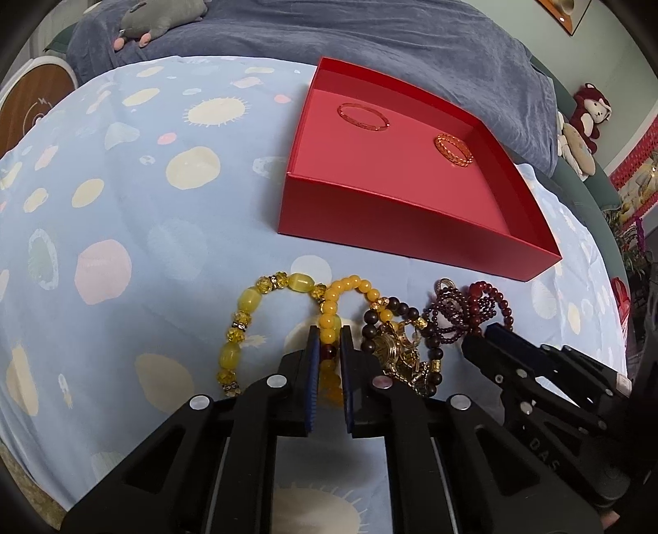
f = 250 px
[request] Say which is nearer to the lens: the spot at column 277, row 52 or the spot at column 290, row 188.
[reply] the spot at column 290, row 188
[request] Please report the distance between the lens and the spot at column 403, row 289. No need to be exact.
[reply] approx. 158 millimeters
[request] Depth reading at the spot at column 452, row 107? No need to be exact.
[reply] approx. 266 millimeters
